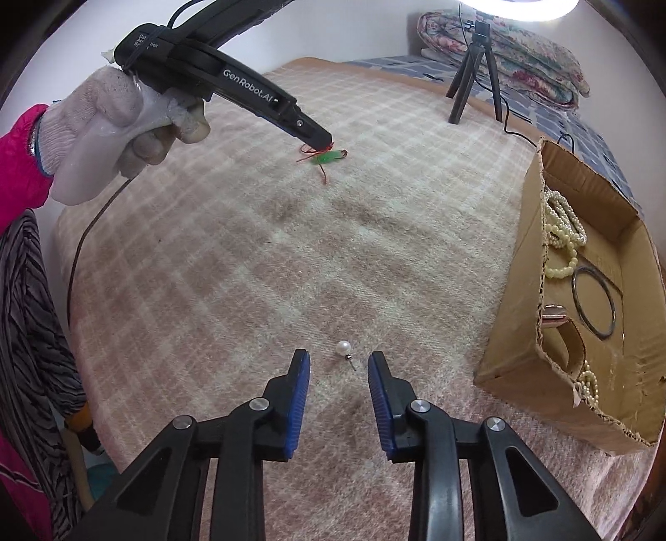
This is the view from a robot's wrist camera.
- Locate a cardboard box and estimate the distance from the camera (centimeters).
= (516,346), 9.1 cm
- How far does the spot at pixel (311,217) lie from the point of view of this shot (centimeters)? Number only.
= 19.0
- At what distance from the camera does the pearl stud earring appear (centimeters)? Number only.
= 13.8
